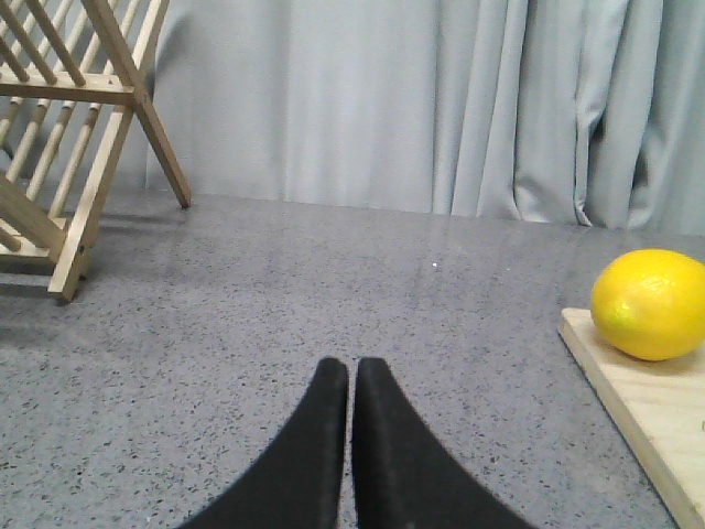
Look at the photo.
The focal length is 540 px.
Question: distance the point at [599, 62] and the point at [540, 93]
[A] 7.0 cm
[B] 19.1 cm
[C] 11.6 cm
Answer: [A] 7.0 cm

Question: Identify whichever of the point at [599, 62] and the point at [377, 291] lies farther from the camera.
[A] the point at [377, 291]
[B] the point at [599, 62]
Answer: [B] the point at [599, 62]

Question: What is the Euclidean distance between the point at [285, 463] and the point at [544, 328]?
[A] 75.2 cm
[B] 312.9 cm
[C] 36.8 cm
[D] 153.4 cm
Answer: [C] 36.8 cm

